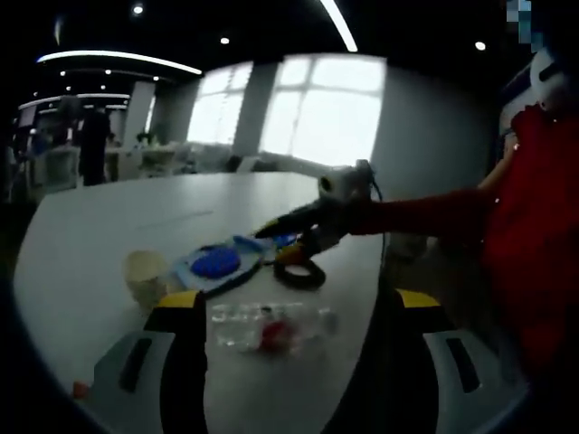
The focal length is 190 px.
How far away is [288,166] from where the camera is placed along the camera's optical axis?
9.438 feet

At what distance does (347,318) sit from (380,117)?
2488 millimetres

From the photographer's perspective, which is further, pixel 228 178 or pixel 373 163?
pixel 373 163

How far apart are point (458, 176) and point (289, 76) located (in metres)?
2.918

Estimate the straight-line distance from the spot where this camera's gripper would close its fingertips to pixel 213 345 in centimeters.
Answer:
17.8

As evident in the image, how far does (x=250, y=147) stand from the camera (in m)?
3.106

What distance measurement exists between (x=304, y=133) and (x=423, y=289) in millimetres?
2747

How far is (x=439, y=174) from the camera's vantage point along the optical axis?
185.8 centimetres

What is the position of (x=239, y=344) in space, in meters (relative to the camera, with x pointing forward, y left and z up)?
(0.206, 0.078, -0.178)

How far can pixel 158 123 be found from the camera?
4583mm

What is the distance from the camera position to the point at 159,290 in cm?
19.5

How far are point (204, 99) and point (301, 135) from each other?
277.8 centimetres

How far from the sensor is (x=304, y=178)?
196.5 cm

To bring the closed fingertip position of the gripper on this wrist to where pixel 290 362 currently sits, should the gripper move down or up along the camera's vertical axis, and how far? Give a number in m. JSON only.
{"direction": "down", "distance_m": 0.146}

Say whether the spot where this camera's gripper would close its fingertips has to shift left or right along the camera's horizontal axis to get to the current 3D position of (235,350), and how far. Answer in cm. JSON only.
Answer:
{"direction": "left", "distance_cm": 7.8}

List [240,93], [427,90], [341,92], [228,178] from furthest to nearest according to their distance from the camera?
[240,93] → [341,92] → [427,90] → [228,178]

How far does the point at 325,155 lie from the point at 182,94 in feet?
14.939

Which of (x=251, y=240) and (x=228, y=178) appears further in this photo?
(x=228, y=178)

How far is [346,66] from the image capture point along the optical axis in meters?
2.147

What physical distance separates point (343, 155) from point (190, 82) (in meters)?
4.568

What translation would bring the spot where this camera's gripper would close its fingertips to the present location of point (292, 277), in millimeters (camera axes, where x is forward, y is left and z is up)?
(244, 6, -79)

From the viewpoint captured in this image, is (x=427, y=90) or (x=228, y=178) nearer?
(x=228, y=178)

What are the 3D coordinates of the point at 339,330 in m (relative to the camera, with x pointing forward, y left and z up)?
(0.263, -0.069, -0.191)

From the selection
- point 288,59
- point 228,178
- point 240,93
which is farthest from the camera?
point 240,93

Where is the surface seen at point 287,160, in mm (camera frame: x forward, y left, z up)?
(2863, 149, 793)

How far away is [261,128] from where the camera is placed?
9.687ft

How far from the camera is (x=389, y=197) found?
2.224m
